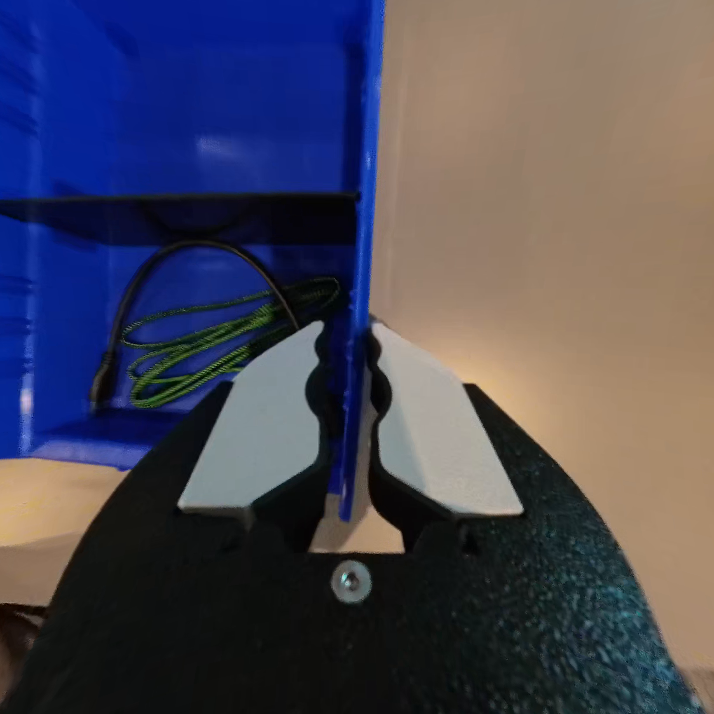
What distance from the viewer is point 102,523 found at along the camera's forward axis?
60 millimetres

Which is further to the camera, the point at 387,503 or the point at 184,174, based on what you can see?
the point at 184,174

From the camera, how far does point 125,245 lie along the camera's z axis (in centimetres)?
23.4

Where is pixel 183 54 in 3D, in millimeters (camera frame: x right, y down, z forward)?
(-122, -212, 225)

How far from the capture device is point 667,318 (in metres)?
0.213

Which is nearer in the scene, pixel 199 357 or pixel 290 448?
pixel 290 448

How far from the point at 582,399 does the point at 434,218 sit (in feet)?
0.498

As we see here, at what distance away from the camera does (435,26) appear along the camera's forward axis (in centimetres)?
21.6

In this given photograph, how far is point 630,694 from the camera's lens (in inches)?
1.65

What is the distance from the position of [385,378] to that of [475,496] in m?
0.041

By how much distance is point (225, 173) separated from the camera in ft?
0.741

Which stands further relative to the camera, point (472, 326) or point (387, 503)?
point (472, 326)

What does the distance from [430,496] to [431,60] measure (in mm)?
272

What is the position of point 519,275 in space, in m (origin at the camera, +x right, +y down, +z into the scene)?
(0.106, -0.054, 0.219)

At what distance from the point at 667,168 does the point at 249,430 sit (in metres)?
0.288

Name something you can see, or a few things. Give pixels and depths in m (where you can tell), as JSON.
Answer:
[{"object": "black cable", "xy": [124, 306]}, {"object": "black divider", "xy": [167, 212], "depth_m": 0.174}, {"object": "green braided cable", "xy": [226, 341]}]

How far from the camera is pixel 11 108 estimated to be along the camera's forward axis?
176 millimetres

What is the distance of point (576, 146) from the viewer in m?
0.213
